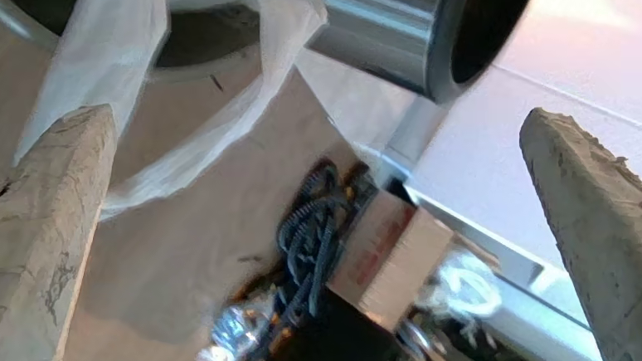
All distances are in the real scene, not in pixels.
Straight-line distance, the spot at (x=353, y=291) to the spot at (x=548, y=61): 73.1 centimetres.
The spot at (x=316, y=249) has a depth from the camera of 119.2 centimetres.
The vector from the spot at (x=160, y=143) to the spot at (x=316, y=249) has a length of 60.6 centimetres.
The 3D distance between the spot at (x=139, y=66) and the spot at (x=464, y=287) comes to 142.0 centimetres.
